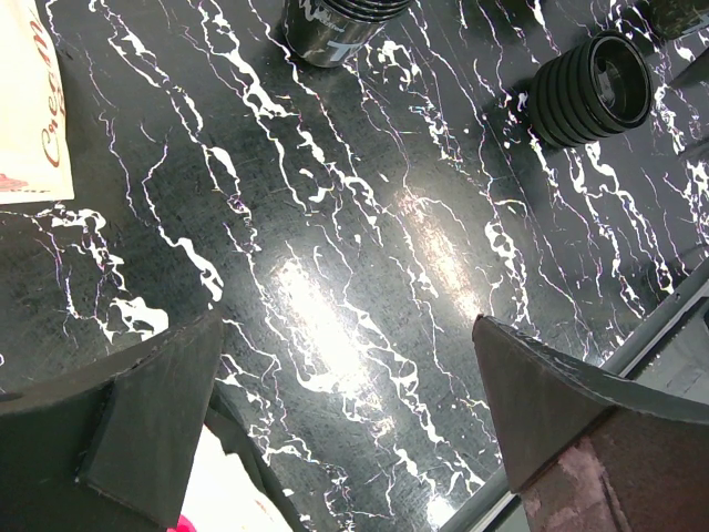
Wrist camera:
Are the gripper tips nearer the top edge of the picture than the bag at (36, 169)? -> No.
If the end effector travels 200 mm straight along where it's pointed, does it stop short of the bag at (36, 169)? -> No.
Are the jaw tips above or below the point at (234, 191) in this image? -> Below.
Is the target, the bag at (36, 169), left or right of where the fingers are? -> Left.
